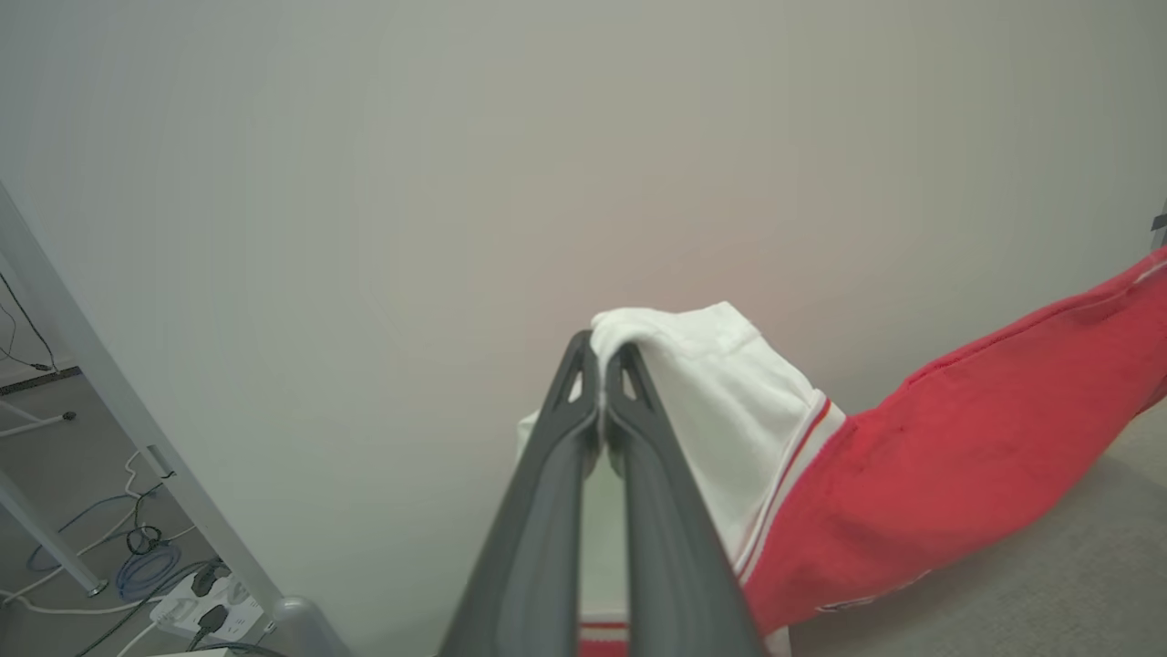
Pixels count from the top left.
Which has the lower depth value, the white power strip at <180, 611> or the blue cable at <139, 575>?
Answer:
the white power strip
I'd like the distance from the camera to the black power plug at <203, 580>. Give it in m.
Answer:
approximately 0.774 m
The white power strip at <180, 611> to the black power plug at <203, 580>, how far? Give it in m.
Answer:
approximately 0.059 m
